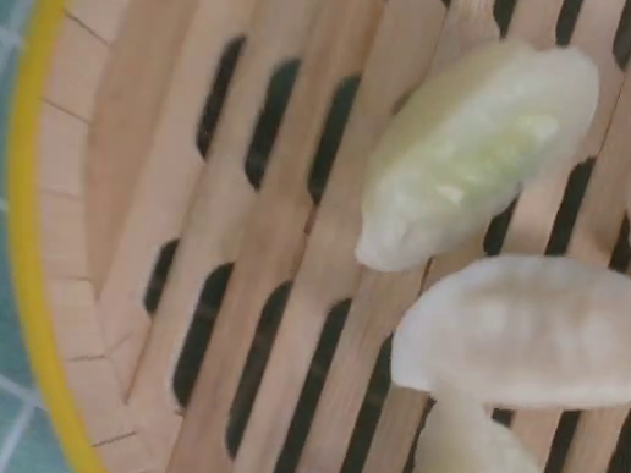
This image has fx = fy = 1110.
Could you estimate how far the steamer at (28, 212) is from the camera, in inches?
In this image, the depth of the steamer at (28, 212) is roughly 9.0 inches.
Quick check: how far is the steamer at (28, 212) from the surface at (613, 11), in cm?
The steamer at (28, 212) and the surface at (613, 11) are 13.4 centimeters apart.
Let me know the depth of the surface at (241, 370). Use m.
The z-distance from the camera to the surface at (241, 370) is 0.258 meters.
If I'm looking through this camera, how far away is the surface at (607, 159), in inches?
In this image, the depth of the surface at (607, 159) is roughly 9.7 inches.
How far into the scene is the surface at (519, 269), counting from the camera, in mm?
Measured from the camera, the surface at (519, 269) is 231 millimeters away.
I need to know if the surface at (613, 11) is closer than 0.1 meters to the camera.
No.
